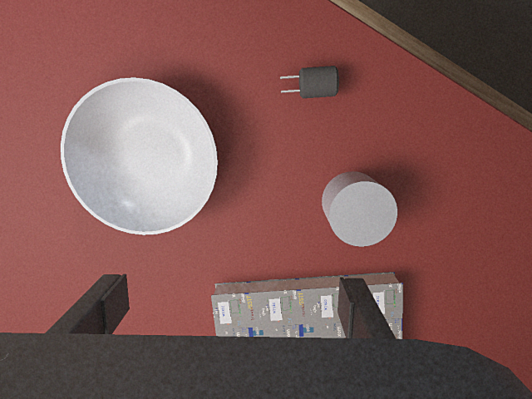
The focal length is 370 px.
Input: Moving forward 10 cm along where it's aimed, does the hand stay short of the bowl at (139,155)? (yes/no)
Output: yes
Input: The cylinder at (359,209) — how far ahead of the fingertips along the approach axis in cm?
Output: 22.7
Input: What lateral offset do the fingertips have to make up to be aligned with the charger at (317,81) in cm? Use signs: + is right.
Output: 5.3
Input: If I want the fingers aimed exactly at point (96,120), how do I shift them without going forward in cm? Positive means right and down.
Output: -15.7, -4.0
Input: which way to nudge the arm for the bowl at (139,155), left or right
Output: left
Input: how much further forward from the gripper tips to the charger at (317,81)
I need it in cm.
Output: 25.4
Input: Is the cylinder at (359,209) sitting left or right of the fingertips?
Output: right
Input: What move in the gripper's own frame would carry the fingertips to point (166,330) in cm? Use signs: + is right and down and forward.
Output: -11.0, 20.1, 28.3
